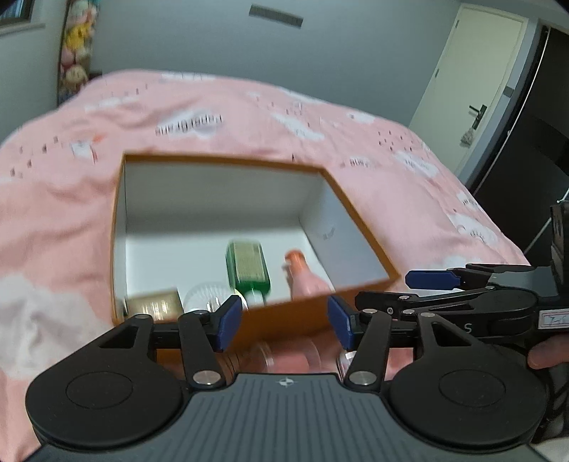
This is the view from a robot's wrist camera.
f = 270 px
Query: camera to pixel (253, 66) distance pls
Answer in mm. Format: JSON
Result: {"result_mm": 1762}
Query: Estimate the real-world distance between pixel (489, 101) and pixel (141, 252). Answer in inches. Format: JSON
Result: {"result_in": 99.5}
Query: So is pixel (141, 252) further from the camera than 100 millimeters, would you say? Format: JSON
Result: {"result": true}
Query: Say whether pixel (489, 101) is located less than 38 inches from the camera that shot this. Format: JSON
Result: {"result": false}
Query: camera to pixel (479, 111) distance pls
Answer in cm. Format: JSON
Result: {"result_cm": 163.0}
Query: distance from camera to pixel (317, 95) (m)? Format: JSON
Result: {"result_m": 2.045}
